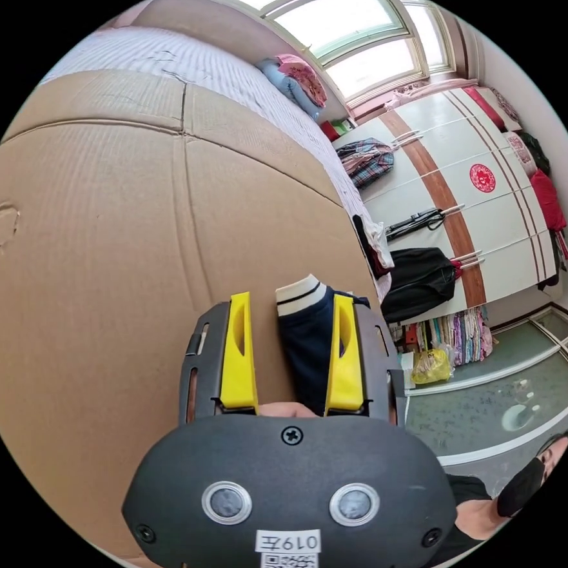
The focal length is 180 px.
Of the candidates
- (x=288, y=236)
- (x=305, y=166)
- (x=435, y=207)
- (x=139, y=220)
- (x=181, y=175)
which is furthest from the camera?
(x=435, y=207)

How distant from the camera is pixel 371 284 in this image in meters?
0.875

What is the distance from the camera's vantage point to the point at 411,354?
2.174 metres

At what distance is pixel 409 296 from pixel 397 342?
91.0cm

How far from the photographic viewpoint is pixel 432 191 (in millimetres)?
1781

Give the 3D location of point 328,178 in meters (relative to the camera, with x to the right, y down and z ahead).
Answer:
(0.249, -0.603, 0.923)

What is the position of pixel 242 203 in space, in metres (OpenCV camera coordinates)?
(-0.085, -0.165, 0.345)

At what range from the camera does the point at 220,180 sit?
31.8 centimetres

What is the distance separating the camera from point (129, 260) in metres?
0.169

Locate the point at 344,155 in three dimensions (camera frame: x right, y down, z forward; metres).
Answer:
(0.870, -1.904, 2.197)

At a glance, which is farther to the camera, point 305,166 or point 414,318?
point 414,318

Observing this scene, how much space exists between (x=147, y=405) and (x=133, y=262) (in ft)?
0.543

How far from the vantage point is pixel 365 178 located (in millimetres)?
2141

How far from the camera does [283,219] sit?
1.439 ft

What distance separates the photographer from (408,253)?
1.982 metres

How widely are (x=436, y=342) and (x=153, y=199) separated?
121.20 inches

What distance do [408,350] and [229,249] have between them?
10.065 ft

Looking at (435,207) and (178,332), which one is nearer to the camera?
(178,332)

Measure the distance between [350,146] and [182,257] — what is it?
300.7cm

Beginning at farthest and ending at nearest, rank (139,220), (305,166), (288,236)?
1. (305,166)
2. (288,236)
3. (139,220)

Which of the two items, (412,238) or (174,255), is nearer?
(174,255)

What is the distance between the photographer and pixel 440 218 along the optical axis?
177.4cm

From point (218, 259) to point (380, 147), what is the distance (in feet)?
9.654
